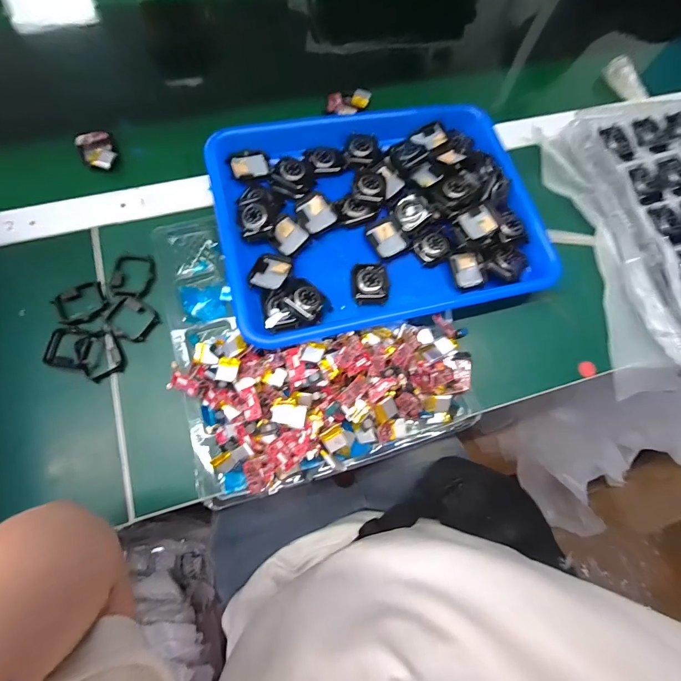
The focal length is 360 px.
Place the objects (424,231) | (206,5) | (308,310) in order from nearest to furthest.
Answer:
(308,310)
(424,231)
(206,5)

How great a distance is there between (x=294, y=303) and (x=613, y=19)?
1.194 metres

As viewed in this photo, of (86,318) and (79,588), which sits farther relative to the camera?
(86,318)

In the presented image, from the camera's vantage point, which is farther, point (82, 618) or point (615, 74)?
point (615, 74)

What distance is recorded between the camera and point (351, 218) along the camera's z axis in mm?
373

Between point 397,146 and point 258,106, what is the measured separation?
97.9 centimetres

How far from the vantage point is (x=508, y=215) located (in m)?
0.376

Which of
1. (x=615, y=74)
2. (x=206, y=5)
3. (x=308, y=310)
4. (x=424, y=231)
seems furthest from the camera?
(x=206, y=5)

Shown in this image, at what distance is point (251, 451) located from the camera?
1.005 feet

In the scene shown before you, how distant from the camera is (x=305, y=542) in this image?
0.430m

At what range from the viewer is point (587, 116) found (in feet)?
1.404

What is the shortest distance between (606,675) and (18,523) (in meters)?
0.312

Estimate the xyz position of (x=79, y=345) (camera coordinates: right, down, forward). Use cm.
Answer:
(-24.4, 0.5, 33.2)

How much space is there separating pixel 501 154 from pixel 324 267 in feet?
0.828

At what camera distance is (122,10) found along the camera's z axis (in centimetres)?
109.4

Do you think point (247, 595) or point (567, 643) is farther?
point (247, 595)

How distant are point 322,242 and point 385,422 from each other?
190mm

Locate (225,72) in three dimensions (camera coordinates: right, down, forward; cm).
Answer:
(-33.1, -77.4, 102.8)

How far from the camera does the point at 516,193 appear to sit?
1.284 feet

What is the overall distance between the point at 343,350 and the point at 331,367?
1.9cm

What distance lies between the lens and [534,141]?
432 mm

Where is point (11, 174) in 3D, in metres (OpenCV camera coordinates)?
(-0.559, -0.282, 0.604)

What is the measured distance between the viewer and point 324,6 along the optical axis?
0.714 m
